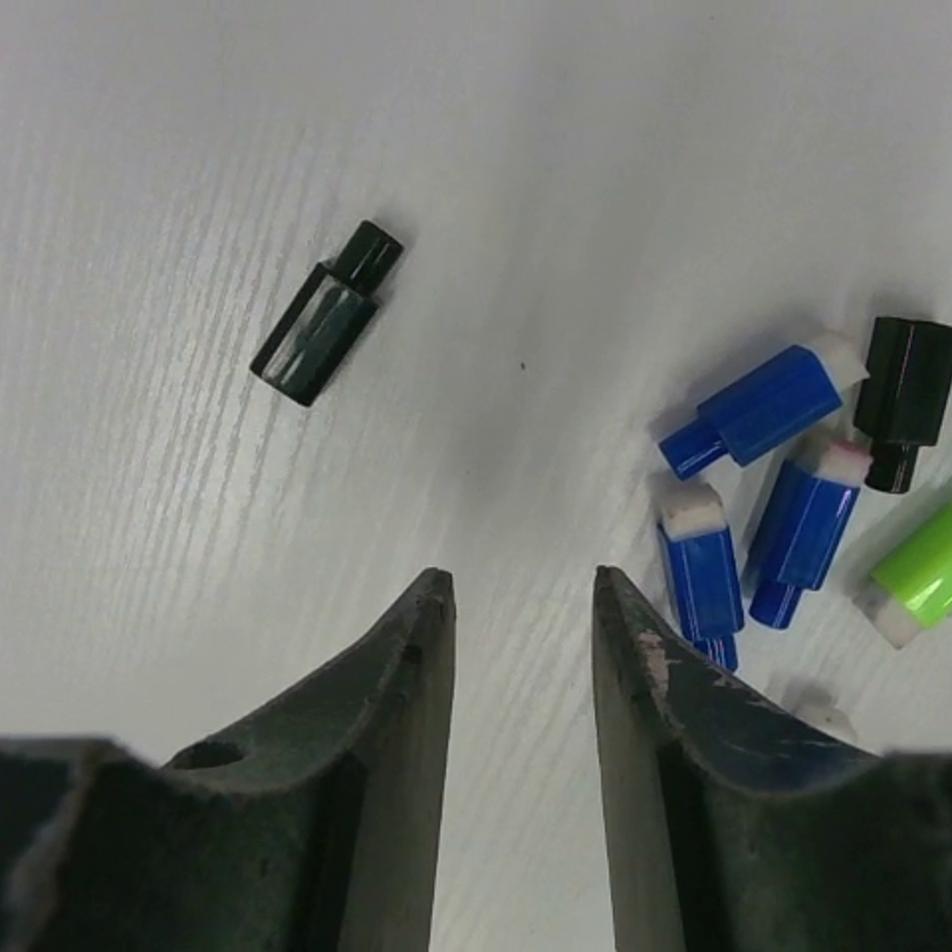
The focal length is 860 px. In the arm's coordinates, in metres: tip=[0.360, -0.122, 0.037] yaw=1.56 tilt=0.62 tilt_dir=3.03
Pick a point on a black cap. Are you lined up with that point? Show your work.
Black cap: pixel (913, 346)
Going straight down, the gripper lands at: (514, 535)
Error right in the image ≈ 0.075 m
Error up in the image ≈ 0.039 m
Image right, in the arm's axes = (cos(yaw), sin(yaw)) = (cos(1.56), sin(1.56)) = (0.011, 1.000)
Image up, in the arm's axes = (-sin(yaw), cos(yaw)) = (-1.000, 0.011)
Move = error right · image right + error up · image up = 0.075 · (0.011, 1.000) + 0.039 · (-1.000, 0.011) = (-0.038, 0.075) m
New position = tip + move = (0.360, -0.122) + (-0.038, 0.075) = (0.322, -0.047) m
Length of the move = √((-0.038)² + 0.075²) = 0.084 m
Lined up (within 0.02 m)? 0.084 ≥ 0.02, so no
